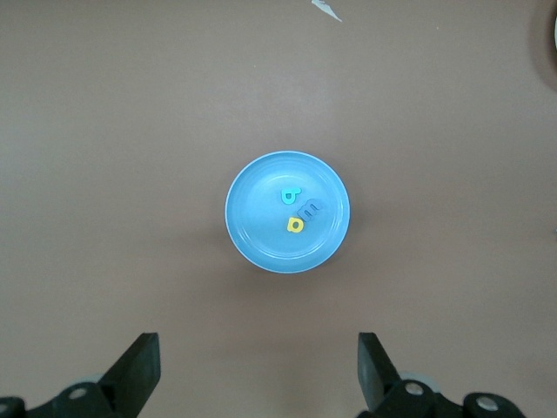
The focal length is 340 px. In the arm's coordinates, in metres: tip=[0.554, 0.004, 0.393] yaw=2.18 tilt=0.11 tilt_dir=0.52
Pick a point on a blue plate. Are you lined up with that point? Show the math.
Blue plate: pixel (287, 211)
Going straight down, the gripper lands at: (277, 202)
Gap right in the picture ≈ 0.016 m
Gap up in the picture ≈ -0.014 m
Picture right, in the arm's axes = (cos(yaw), sin(yaw)) = (cos(2.18), sin(2.18)) = (-0.572, 0.820)
Picture up, in the arm's axes = (-sin(yaw), cos(yaw)) = (-0.820, -0.572)
Move = gap right * picture right + gap up * picture up = 0.016 * (-0.572, 0.820) + (-0.014) * (-0.820, -0.572) = (0.002, 0.021) m
Target = tip + move = (0.554, 0.004) + (0.002, 0.021) = (0.556, 0.025) m
Length of the move = sqrt(0.002^2 + 0.021^2) = 0.021 m
Lined up (within 0.02 m)? 0.021 >= 0.02, so no
